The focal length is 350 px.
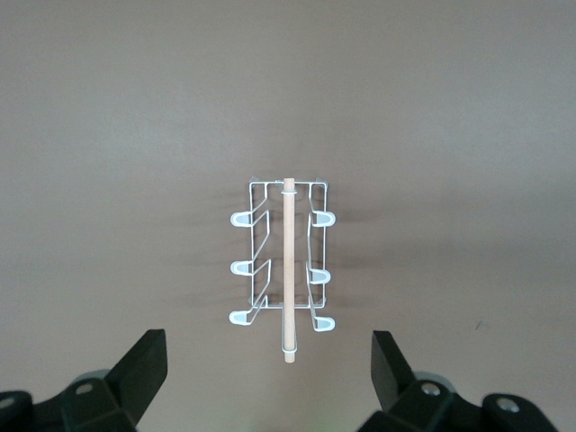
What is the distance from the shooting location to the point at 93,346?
2.150ft

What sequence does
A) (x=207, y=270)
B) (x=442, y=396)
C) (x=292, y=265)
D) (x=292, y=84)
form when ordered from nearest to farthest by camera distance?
(x=442, y=396) → (x=292, y=265) → (x=292, y=84) → (x=207, y=270)

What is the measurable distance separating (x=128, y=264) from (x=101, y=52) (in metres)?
0.36

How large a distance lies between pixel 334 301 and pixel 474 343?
286mm

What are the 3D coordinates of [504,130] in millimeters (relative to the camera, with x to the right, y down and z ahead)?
(373, -157, 603)

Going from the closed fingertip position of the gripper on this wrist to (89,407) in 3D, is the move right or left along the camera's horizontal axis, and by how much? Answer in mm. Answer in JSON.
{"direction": "left", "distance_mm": 46}

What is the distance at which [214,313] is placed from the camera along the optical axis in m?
0.65

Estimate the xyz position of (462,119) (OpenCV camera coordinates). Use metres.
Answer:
(0.296, -0.174, 0.600)

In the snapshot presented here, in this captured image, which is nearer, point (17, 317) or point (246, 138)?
point (246, 138)

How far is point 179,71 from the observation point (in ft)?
1.91

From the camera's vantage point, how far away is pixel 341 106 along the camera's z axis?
0.59 m

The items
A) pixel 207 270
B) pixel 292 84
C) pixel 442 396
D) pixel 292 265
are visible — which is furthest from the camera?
pixel 207 270

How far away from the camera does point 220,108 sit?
0.59 meters

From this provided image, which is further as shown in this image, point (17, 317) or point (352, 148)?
point (17, 317)

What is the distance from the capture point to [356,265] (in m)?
0.64

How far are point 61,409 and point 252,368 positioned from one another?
615 millimetres

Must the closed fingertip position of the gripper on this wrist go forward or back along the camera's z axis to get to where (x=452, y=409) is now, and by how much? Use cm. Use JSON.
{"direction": "back", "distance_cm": 6.5}

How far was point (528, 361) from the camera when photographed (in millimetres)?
670

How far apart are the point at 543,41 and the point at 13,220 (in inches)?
38.06

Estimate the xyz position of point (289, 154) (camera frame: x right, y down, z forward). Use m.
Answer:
(-0.003, -0.114, 0.605)

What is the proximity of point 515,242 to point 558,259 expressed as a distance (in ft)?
0.30

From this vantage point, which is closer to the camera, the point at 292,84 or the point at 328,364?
the point at 292,84

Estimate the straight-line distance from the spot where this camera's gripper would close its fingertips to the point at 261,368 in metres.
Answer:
0.55

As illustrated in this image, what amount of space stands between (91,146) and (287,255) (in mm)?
410

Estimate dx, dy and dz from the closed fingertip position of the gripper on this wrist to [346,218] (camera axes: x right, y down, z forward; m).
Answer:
(0.109, -0.065, 0.459)

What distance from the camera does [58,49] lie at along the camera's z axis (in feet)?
1.89

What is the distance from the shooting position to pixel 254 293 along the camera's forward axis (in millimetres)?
643
